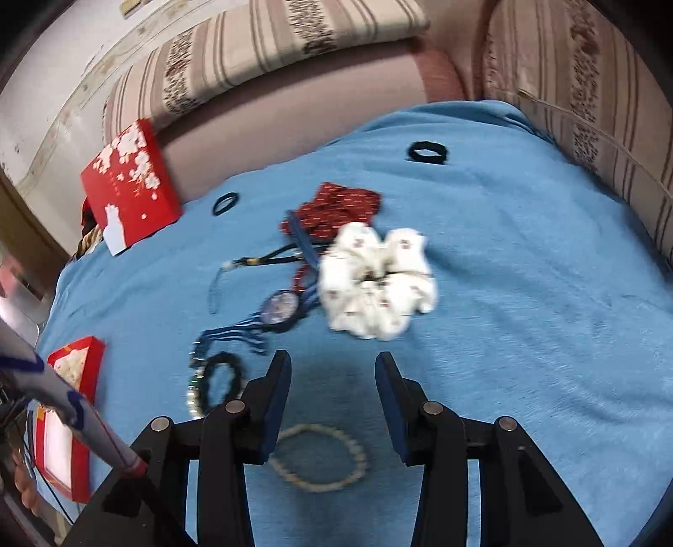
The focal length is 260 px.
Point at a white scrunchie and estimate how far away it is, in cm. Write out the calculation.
Pixel: (372, 285)
Edge pixels: (319, 275), (436, 289)
Span in the image = sqrt((436 - 319)^2 + (289 - 275)^2) = 118 px
Real span ≈ 8.0 cm
Depth = focal length * real span / span in the image = 260 * 8.0 / 118 = 17.6 cm
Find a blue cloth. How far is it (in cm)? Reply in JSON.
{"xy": [550, 327], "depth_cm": 13.7}
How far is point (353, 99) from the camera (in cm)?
38.5
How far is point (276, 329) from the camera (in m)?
0.21
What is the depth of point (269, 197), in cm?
34.4
